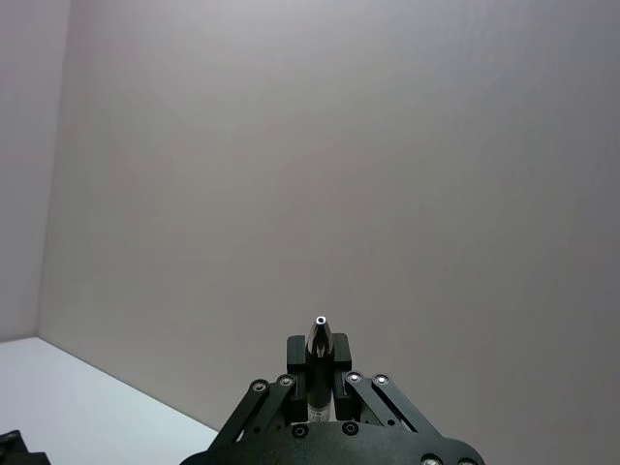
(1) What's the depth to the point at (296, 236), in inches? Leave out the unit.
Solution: 18.9
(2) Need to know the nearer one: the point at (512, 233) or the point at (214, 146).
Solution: point at (512, 233)
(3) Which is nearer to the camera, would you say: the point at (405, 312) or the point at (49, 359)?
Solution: point at (405, 312)
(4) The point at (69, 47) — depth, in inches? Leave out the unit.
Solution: 28.7
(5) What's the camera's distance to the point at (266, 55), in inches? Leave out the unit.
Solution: 19.3
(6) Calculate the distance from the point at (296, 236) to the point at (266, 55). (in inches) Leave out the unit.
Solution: 9.4
